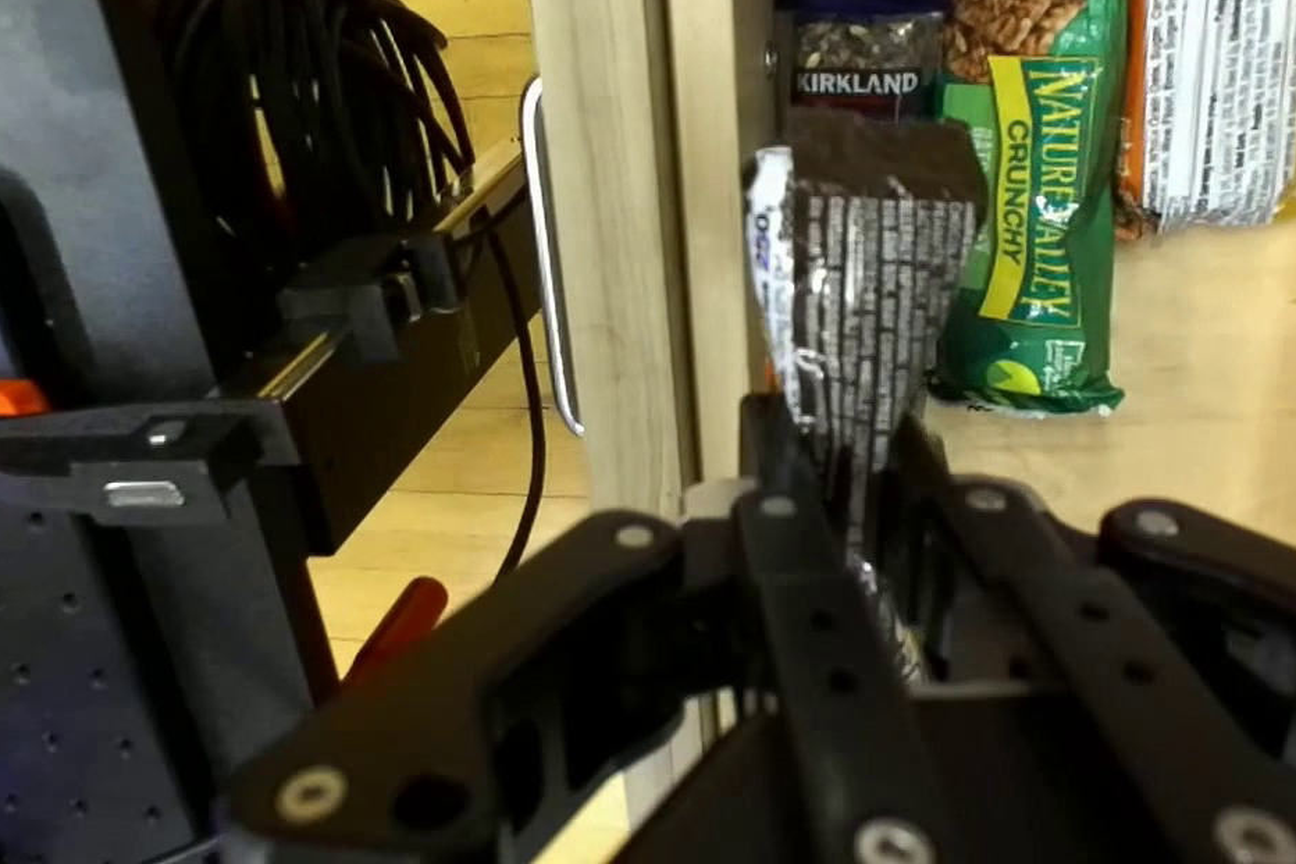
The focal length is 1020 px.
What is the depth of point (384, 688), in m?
0.10
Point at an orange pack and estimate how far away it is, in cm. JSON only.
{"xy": [1231, 57], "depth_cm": 22.8}
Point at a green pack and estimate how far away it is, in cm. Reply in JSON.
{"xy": [1040, 223], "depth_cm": 24.4}
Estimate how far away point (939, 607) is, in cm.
12.7
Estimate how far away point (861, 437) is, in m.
0.15
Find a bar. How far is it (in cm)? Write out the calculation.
Location: (869, 294)
Opposite edges: (754, 286), (937, 345)
Span in the image = sqrt((937 - 754)**2 + (345 - 286)**2) = 192 px
Physical span ~ 2.7 cm
Distance = focal length * physical span / span in the image = 1020 * 2.7 / 192 = 14.3 cm
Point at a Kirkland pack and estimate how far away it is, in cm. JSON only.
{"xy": [860, 35], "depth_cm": 24.7}
